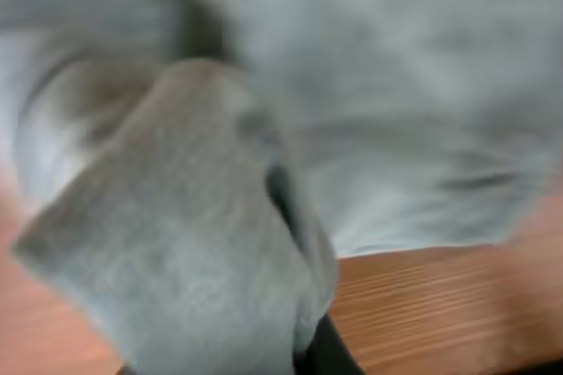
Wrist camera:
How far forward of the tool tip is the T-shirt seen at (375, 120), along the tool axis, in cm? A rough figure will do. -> 12 centimeters or so.
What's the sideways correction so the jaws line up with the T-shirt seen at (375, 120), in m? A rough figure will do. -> I'd say 0.05 meters to the right.
